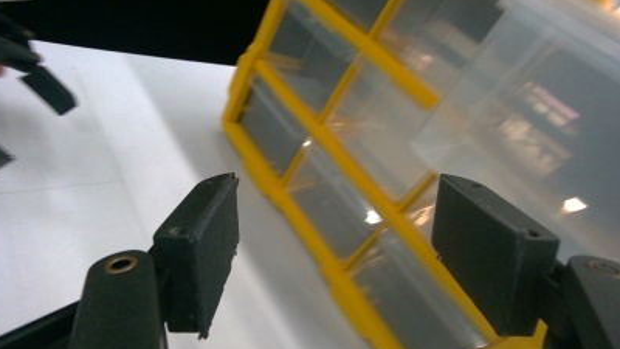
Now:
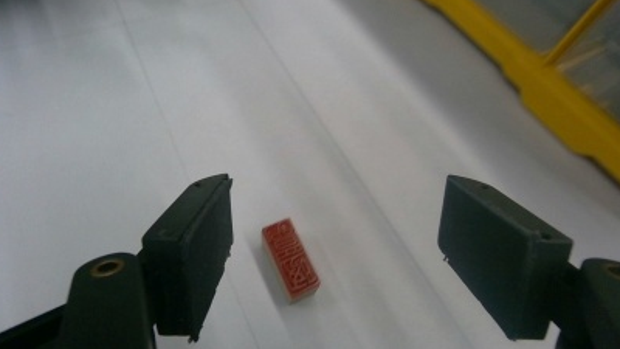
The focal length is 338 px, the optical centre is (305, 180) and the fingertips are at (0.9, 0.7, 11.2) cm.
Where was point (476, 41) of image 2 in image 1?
[304, 241]
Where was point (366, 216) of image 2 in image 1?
out of view
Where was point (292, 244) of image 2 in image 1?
out of view
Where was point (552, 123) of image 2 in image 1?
[346, 311]
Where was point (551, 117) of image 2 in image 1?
[345, 307]
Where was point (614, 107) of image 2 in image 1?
[381, 304]
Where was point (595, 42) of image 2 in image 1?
[372, 255]
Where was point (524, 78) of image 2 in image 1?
[331, 276]
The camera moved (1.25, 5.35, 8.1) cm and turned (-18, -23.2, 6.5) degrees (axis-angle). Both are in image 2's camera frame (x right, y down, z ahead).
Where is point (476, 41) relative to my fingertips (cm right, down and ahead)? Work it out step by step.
In image 1: (304, 241)
Lens distortion: small
With the camera's turn undone = (304, 241) rotated by (18, 23.2, -6.5) degrees = (450, 124)
Parallax in y = 124 - 41 = 83 px
Pixels from centre = 124 - 180 = -56 px
Depth = (focal length * move down - pixels from centre * move ahead) / parallax = (338 * 5.35 - (-56) * 8.1) / 83 = (1808.3 - (-453.6)) / 83 = 2261.9 / 83 = 27.3 cm
Right of the camera ~ 14.0 cm
Down from the camera ~ -11.3 cm
From the fingertips = (right, down, depth) - fingertips = (14.0, -11.3, 27.3) - (0.9, 0.7, 11.2) = (13.1, -12.0, 16.1) cm
Between the fingers? no
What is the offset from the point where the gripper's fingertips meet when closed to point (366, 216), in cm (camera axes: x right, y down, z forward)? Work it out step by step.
In image 1: out of view, so can't triangulate
Depth by eye ~ 19.7 cm
Right of the camera = (x - centre x) * depth / focal length = (366 - 305) * 19.7 / 338 = 3.6 cm
Down from the camera = (y - centre y) * depth / focal length = (216 - 180) * 19.7 / 338 = 2.1 cm
From the fingertips = (right, down, depth) - fingertips = (3.6, 2.1, 19.7) - (0.9, 0.7, 11.2) = (2.7, 1.4, 8.5) cm
Between the fingers? no
